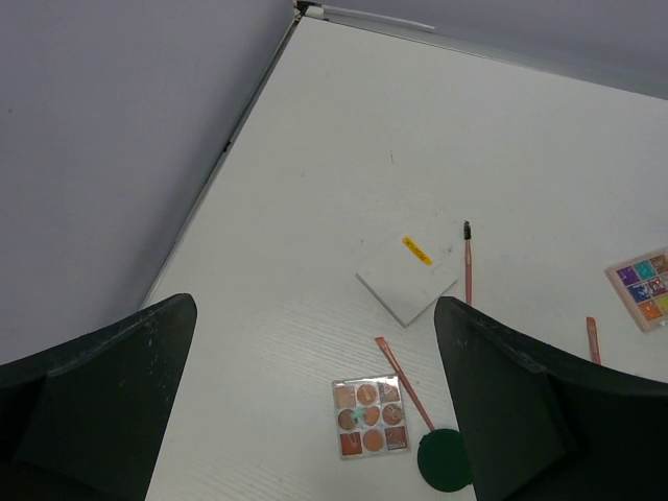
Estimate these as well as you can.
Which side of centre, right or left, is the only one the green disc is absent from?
Left.
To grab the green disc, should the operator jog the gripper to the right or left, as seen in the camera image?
Right.
